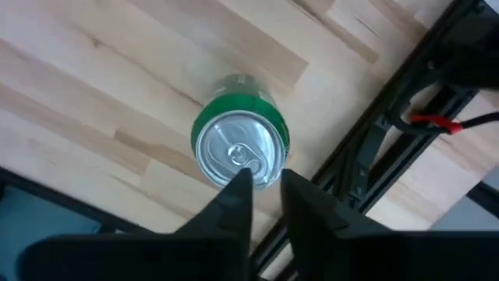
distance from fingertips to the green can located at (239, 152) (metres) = 0.05
